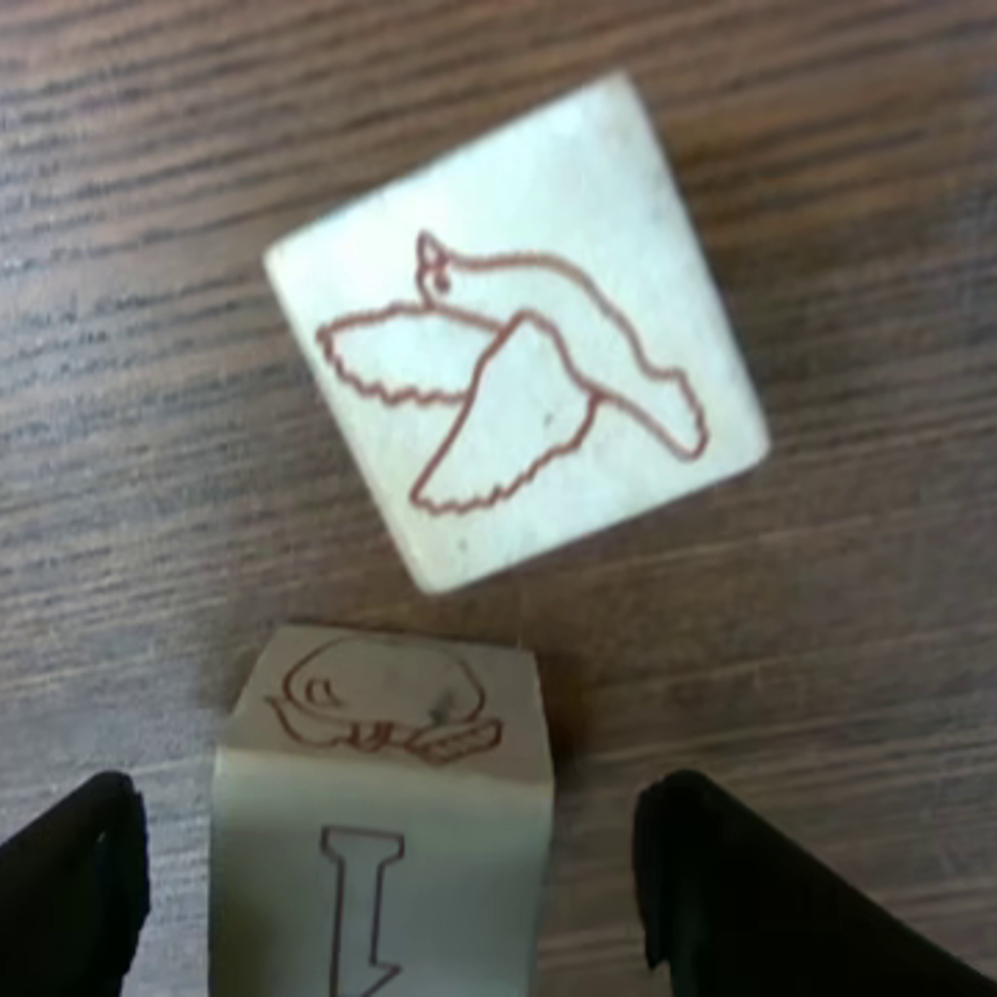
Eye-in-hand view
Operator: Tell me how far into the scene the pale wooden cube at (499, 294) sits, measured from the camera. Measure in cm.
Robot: 6.5 cm
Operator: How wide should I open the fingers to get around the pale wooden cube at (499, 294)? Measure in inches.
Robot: 1.1 in
